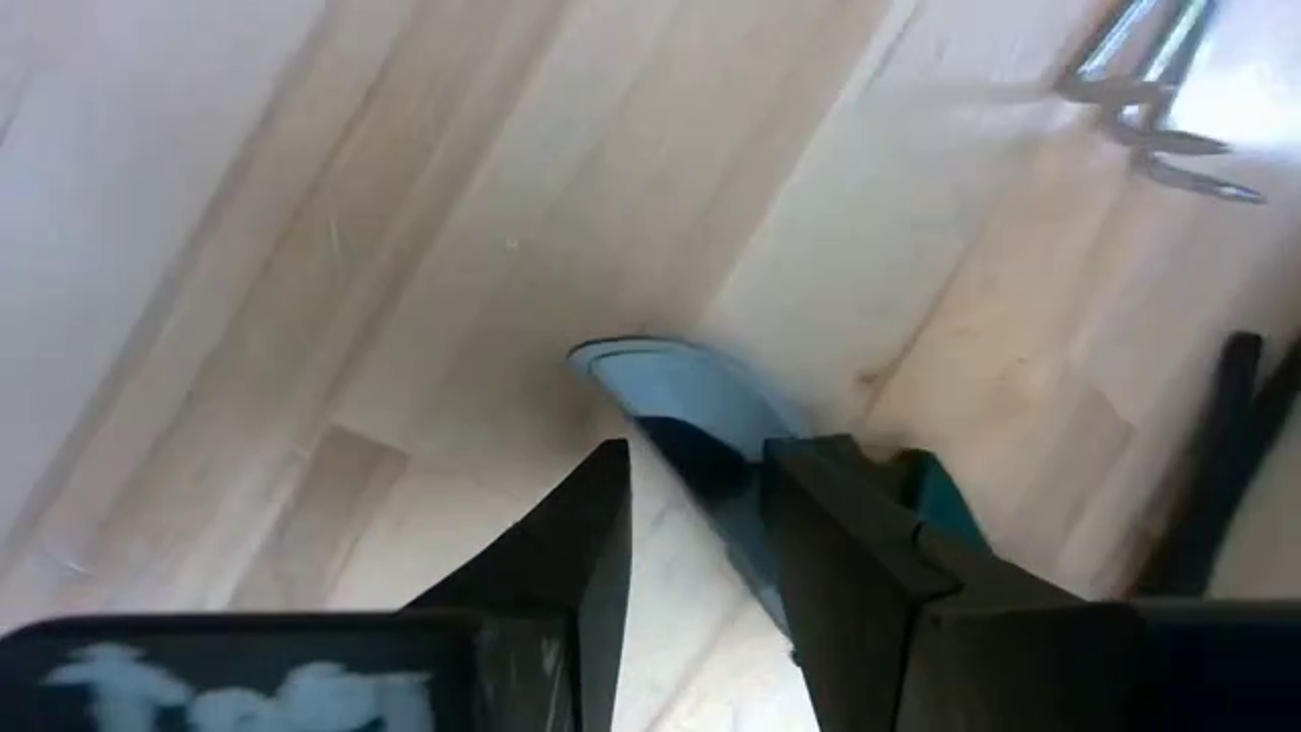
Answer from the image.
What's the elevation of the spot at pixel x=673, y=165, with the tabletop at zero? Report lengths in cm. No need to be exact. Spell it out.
zero centimetres
